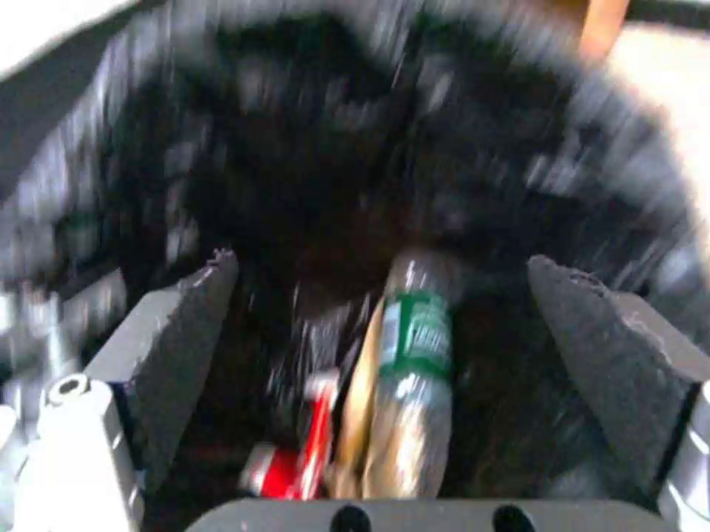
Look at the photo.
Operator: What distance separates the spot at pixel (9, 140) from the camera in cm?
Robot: 40.8 cm
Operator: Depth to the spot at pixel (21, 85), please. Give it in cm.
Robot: 40.2 cm
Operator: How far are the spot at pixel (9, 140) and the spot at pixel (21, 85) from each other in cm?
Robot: 4.9 cm
